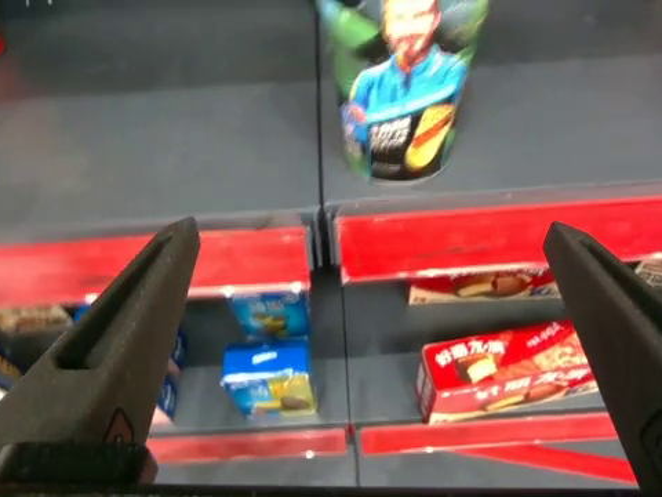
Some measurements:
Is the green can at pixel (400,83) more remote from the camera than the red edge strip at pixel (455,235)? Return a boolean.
False
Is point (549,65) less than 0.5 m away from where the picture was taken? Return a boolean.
True
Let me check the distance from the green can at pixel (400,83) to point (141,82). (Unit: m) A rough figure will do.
Around 0.24 m
